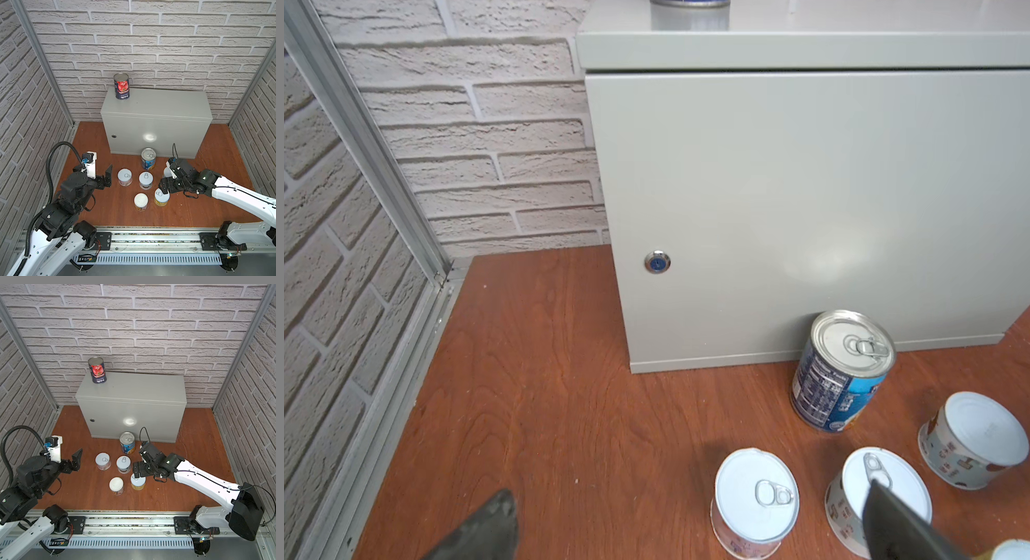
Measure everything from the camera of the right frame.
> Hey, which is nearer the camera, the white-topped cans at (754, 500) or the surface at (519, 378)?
the white-topped cans at (754, 500)
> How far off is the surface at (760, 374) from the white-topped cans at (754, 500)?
18.2 cm
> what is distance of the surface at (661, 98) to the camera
26.3 cm
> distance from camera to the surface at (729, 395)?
43.7 cm
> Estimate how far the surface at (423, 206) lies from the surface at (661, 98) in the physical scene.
54.1 cm
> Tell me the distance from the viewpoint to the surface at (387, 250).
58.9 cm
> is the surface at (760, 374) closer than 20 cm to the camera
no
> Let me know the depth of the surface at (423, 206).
63.8 cm
